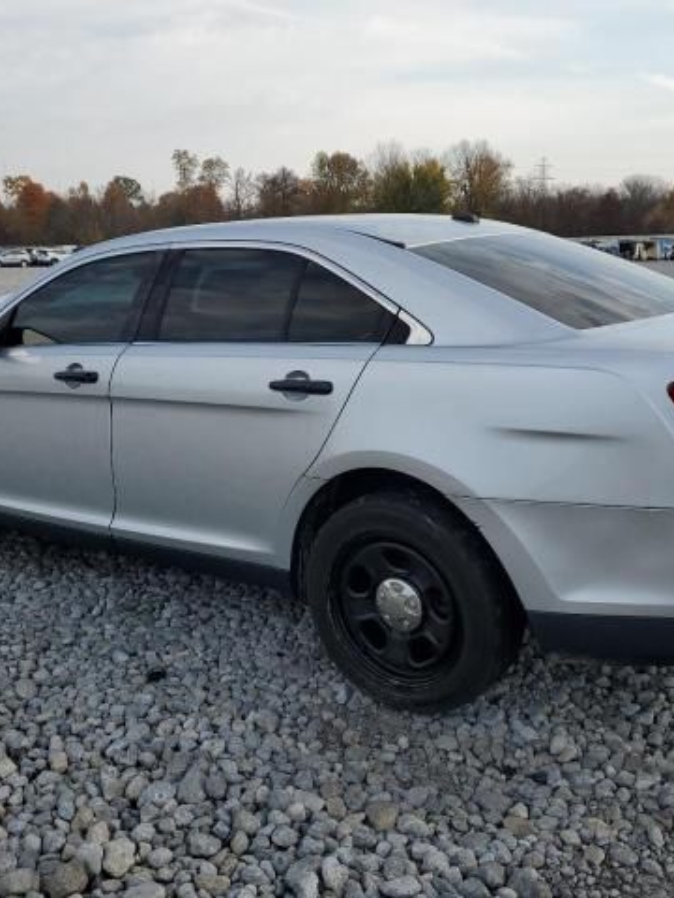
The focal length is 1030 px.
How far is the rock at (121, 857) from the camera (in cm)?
266.8
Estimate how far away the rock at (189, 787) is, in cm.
299.2
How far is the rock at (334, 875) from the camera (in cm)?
258.2
